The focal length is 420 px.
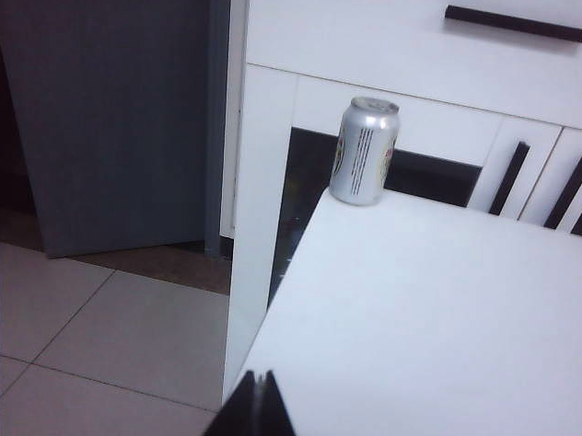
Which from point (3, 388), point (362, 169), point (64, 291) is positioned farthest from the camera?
point (64, 291)

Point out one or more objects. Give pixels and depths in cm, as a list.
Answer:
- can [365, 151]: 45.8 cm

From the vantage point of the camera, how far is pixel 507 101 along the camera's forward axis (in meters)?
0.49

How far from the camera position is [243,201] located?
25.78 inches

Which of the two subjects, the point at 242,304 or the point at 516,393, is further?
the point at 242,304

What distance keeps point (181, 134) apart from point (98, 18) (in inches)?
15.86

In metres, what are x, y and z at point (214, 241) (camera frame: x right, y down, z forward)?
(-0.297, 0.091, 1.621)

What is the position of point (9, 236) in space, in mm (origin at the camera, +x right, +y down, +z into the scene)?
(-1057, 71, 1600)

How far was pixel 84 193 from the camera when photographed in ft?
4.67

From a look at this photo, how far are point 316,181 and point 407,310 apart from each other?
0.29m

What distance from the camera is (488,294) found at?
15.23 inches

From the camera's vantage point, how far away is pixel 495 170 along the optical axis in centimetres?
53.5

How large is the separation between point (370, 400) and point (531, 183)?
0.40m

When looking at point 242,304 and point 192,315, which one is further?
point 192,315

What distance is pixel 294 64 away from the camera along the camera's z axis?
20.81 inches

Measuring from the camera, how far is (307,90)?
0.54 m

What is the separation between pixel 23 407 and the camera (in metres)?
1.06

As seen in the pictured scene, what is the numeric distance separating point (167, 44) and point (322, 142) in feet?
2.85
